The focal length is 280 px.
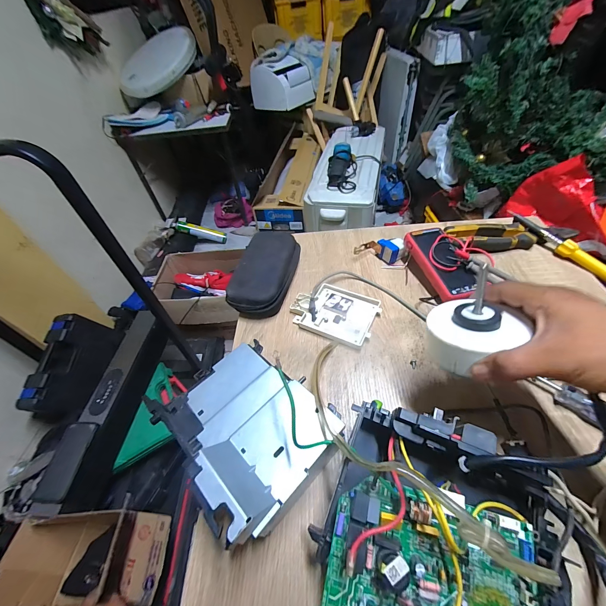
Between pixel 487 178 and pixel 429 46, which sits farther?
pixel 429 46

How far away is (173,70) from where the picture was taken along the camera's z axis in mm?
1418

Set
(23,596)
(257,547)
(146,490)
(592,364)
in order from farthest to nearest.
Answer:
(146,490), (23,596), (257,547), (592,364)

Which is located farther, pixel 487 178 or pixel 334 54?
pixel 334 54

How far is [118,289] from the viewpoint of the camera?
4.073ft

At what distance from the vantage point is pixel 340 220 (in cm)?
108.0

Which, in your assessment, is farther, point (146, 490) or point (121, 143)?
point (121, 143)

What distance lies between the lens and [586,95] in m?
0.853

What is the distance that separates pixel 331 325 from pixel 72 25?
1662mm

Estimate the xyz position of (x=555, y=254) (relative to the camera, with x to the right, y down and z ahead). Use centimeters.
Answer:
(45.2, -8.8, 49.8)

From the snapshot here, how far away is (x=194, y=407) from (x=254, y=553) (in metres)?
0.163

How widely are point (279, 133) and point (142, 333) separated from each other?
1.786m

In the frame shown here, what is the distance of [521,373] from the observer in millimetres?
217

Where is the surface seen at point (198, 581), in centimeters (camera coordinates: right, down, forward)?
(-10.1, 27.0, 26.9)

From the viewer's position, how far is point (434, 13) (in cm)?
127.6

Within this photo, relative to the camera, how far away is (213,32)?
1346 millimetres

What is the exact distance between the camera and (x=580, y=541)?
0.261m

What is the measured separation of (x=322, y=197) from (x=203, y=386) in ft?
2.949

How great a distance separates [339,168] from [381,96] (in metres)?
1.140

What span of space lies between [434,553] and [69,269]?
1.426 metres

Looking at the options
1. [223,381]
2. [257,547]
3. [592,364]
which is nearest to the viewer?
[592,364]

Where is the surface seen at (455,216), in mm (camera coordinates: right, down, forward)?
(652, -368, 1188)

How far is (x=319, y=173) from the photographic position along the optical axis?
3.723 feet
